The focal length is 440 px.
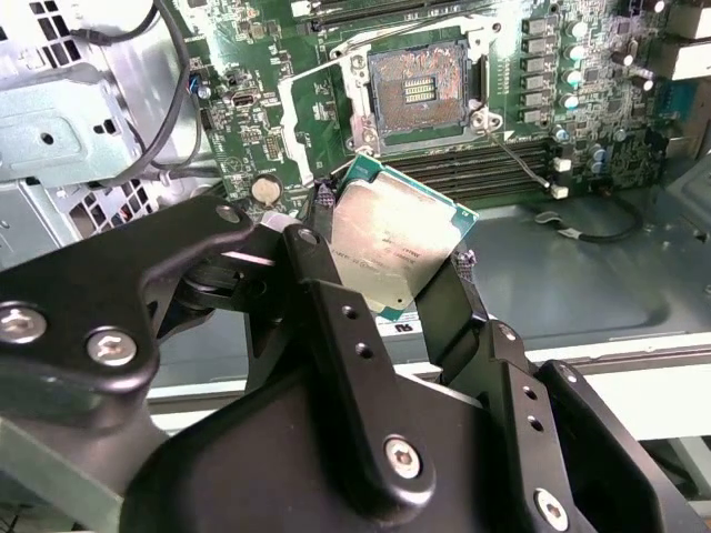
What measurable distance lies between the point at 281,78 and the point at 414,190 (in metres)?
0.17

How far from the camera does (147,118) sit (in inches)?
11.83

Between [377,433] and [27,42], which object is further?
[27,42]

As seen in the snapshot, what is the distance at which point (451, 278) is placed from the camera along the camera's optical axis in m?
0.15

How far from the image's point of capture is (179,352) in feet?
0.82

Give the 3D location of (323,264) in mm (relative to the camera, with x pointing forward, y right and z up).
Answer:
(105, -7, 0)

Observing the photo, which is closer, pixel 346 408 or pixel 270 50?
pixel 346 408

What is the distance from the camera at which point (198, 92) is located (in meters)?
0.28

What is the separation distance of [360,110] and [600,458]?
0.23 m

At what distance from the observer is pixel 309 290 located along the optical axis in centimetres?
9.1

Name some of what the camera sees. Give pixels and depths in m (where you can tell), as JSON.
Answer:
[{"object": "cpu", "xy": [382, 252], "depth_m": 0.148}, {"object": "motherboard", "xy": [278, 122]}]

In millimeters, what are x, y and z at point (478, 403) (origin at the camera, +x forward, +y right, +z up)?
(96, 27, -31)

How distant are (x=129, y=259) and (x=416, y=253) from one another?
0.09 m

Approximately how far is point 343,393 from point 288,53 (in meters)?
0.25

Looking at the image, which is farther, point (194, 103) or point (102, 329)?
point (194, 103)

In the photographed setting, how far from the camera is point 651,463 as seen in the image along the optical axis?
0.304ft

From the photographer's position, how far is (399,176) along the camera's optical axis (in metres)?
0.14

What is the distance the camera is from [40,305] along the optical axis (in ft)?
0.20
